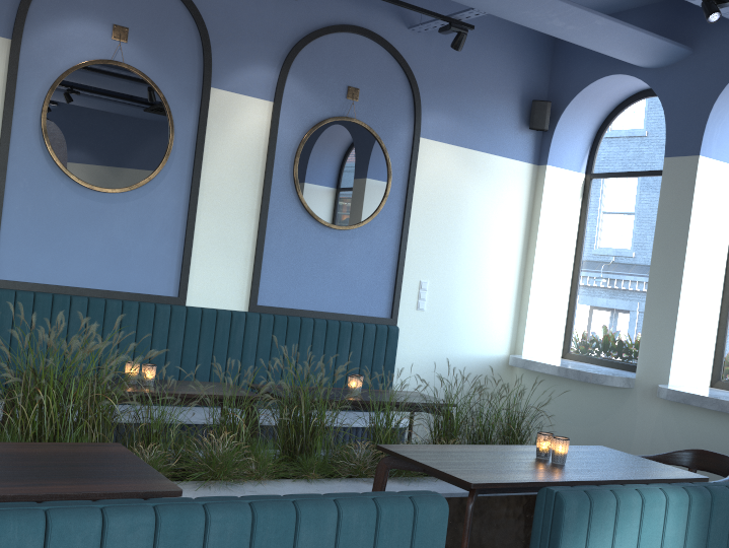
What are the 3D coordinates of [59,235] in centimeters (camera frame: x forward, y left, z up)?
(588, 196, 24)

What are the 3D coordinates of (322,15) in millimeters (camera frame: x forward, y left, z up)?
(6772, 305, 1910)

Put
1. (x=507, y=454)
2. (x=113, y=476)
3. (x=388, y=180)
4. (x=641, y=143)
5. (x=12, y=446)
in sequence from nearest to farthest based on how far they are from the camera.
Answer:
(x=113, y=476), (x=12, y=446), (x=507, y=454), (x=388, y=180), (x=641, y=143)

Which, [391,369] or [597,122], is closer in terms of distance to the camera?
[391,369]

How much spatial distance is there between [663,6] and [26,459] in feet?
19.2

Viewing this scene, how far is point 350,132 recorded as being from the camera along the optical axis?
22.8ft

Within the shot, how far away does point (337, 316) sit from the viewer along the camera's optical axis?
695 cm

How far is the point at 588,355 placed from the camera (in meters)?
7.85

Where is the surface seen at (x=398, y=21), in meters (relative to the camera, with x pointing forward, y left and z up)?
(7.12, -0.27, 1.97)

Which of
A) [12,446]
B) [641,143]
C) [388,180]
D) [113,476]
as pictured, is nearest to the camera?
[113,476]

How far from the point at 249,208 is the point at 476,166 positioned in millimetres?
2095

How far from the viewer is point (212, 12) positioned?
6.33 m

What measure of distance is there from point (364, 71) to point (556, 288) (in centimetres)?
262

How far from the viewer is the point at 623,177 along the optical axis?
772 centimetres

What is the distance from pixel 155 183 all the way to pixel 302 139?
116 centimetres

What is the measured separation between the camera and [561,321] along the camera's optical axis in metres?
8.07

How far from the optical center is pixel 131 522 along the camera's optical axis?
184 centimetres

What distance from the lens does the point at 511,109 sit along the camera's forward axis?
7755mm

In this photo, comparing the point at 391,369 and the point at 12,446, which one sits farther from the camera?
the point at 391,369

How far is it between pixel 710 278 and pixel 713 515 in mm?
4146

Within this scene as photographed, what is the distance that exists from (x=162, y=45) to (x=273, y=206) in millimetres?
1336

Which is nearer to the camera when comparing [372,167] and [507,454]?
[507,454]

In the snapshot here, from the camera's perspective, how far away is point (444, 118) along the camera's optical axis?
7398 mm
